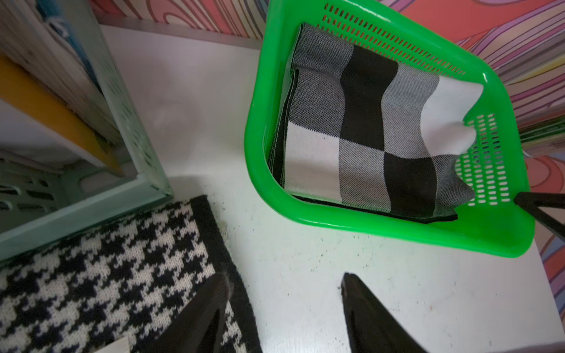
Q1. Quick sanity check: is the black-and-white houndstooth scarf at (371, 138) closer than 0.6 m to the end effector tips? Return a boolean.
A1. True

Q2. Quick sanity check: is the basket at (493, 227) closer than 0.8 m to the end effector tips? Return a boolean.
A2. True

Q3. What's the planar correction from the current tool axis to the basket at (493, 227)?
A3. Right: 0.293 m, down: 0.098 m

